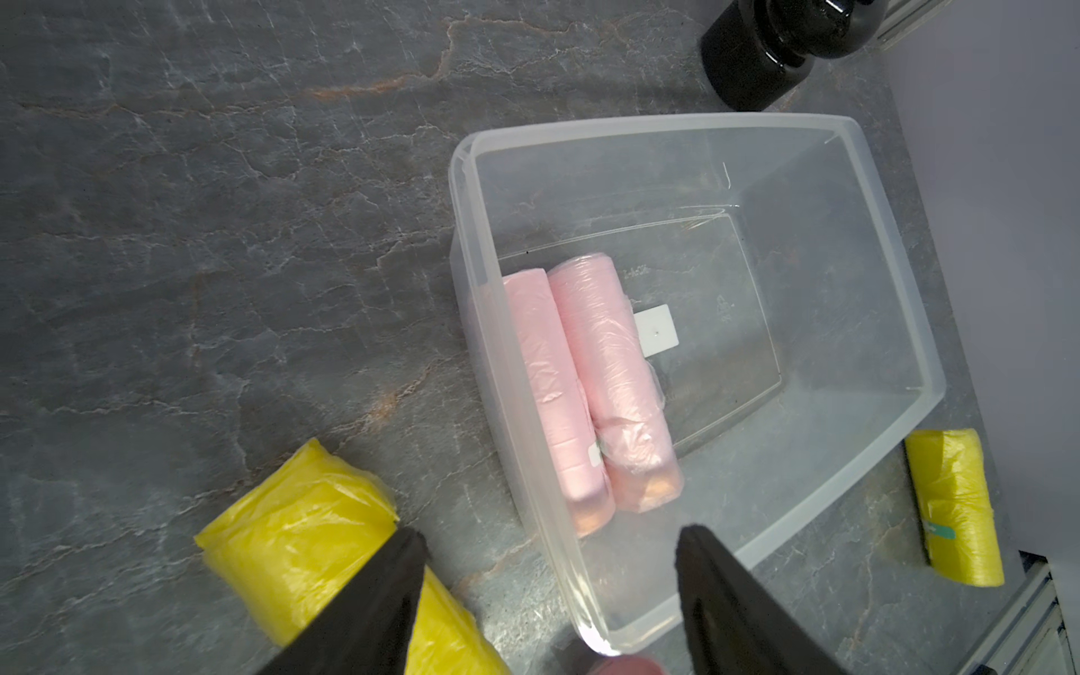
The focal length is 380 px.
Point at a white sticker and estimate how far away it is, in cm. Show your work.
Position in the image: (658, 336)
Edges: (649, 309), (662, 350)
Span in the image = √((662 - 649)² + (350 - 309)²) = 43 px
Real span ≈ 3.0 cm
Distance = focal length · real span / span in the image = 380 · 3.0 / 43 = 26.5 cm
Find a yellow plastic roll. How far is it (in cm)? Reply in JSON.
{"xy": [943, 453], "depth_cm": 35.5}
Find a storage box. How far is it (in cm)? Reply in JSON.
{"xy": [737, 214], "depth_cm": 33.5}
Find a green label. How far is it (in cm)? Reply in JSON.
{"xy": [943, 530], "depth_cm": 35.9}
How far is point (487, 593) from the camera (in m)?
0.207
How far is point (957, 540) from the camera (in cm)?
35.1
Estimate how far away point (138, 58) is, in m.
0.181
